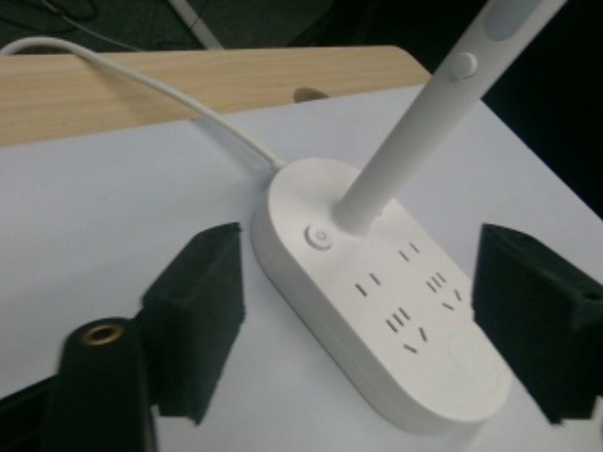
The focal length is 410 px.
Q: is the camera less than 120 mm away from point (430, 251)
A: No.
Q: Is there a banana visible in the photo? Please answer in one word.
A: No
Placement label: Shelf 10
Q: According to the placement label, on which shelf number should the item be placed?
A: The item should be placed on shelf 10.
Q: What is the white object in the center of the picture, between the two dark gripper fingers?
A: A power strip with a lamp-like post
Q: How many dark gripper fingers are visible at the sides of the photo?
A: Two
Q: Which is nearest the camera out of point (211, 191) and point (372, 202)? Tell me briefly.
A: The closer one is point (372, 202).
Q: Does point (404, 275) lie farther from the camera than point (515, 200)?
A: No.
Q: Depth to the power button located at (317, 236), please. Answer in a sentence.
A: The camera is 221 mm from the power button located at (317, 236).
